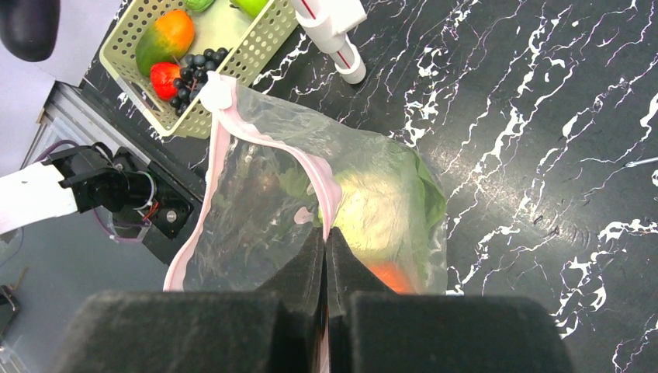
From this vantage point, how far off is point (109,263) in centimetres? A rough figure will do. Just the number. 61
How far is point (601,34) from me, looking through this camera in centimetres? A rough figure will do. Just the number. 38
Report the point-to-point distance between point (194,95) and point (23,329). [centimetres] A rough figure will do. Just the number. 61
